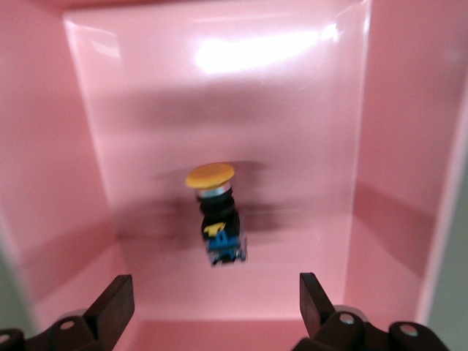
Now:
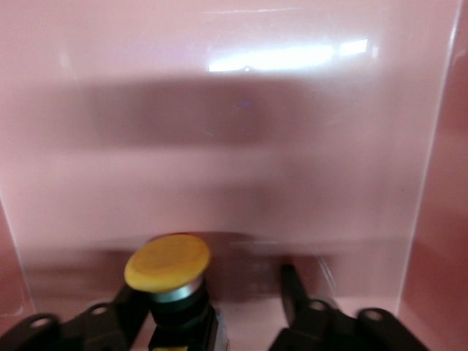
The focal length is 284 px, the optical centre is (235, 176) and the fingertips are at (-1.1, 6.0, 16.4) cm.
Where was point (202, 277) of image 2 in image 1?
[231, 185]
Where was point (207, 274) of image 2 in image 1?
[232, 190]
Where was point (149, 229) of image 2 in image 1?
[195, 162]
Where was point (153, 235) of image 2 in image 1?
[197, 166]
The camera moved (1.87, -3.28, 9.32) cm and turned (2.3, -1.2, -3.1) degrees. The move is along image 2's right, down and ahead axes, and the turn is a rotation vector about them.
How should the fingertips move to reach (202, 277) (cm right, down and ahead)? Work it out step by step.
Match in image 1: (231, 185)
Lens distortion: small
With the camera's turn undone = (231, 185) rotated by (-2.3, 1.2, 3.1) degrees = (236, 196)
Disparity in y = 196 - 277 = -81 px
Pixels from centre = 196 - 176 = 20 px
Depth = (focal length * move down - pixels from centre * move ahead) / disparity = (284 * (-3.28) - 20 * 9.32) / (-81) = (-931.52 - 186.4) / (-81) = -1117.92 / (-81) = 13.8 cm
Right of the camera = (x - centre x) * depth / focal length = (202 - 235) * 13.8 / 284 = -1.6 cm
Down from the camera = (y - centre y) * depth / focal length = (277 - 176) * 13.8 / 284 = 4.9 cm
Offset = (right, down, depth) - fingertips = (-1.6, 4.9, 13.8) - (-1.1, 6.0, 16.4) = (-0.5, -1.1, -2.6) cm
Between the fingers? maybe
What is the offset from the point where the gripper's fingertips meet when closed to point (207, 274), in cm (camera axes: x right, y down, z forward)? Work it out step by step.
Match in image 1: (232, 190)
Lens distortion: small
With the camera's turn undone = (232, 190) rotated by (-2.3, 1.2, 3.1) degrees = (237, 201)
Disparity in y = 201 - 274 = -73 px
Pixels from centre = 201 - 176 = 25 px
Depth = (focal length * move down - pixels from centre * move ahead) / disparity = (284 * (-3.28) - 25 * 9.32) / (-73) = (-931.52 - 233) / (-73) = -1164.52 / (-73) = 16.0 cm
Right of the camera = (x - centre x) * depth / focal length = (207 - 235) * 16.0 / 284 = -1.6 cm
Down from the camera = (y - centre y) * depth / focal length = (274 - 176) * 16.0 / 284 = 5.5 cm
Offset = (right, down, depth) - fingertips = (-1.6, 5.5, 16.0) - (-1.1, 6.0, 16.4) = (-0.5, -0.5, -0.4) cm
Between the fingers? yes
